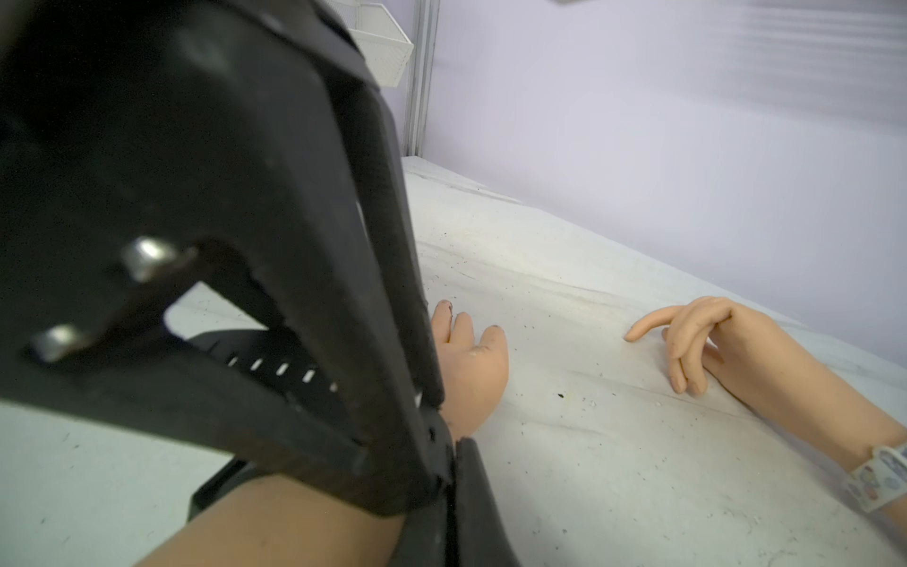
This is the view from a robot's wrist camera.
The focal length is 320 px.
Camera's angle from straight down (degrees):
57°
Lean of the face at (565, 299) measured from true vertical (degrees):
90°
